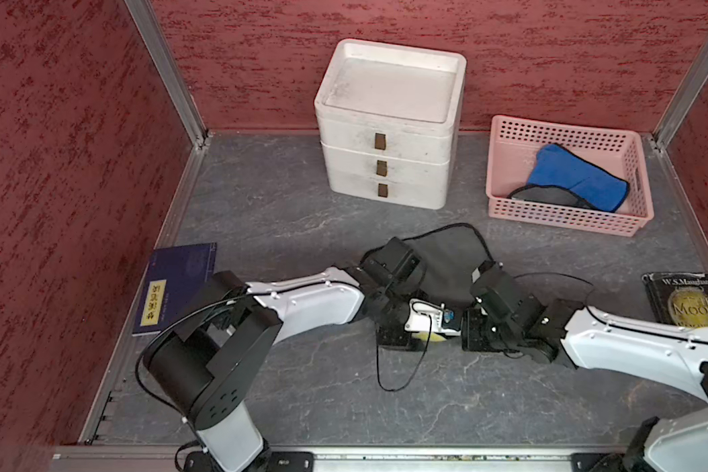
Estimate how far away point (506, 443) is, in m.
0.799
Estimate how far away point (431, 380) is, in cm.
85.3
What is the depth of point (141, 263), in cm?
101.7
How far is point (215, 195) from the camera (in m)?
1.117
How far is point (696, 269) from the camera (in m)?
0.997
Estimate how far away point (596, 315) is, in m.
0.604
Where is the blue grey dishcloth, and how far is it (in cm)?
(559, 175), 114.1 cm
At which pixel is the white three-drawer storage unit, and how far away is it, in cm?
(389, 113), 92.7 cm
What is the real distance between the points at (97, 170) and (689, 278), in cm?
114.1
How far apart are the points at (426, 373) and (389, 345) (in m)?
0.115
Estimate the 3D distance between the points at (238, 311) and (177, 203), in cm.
74.3
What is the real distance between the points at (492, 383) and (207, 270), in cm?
59.1
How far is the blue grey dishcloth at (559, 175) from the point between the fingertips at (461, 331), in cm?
46.3
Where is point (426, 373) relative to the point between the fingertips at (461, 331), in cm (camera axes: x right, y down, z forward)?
-6.5, 6.9, -1.8
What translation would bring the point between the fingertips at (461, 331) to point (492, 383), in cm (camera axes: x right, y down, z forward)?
5.0, 8.2, -2.8
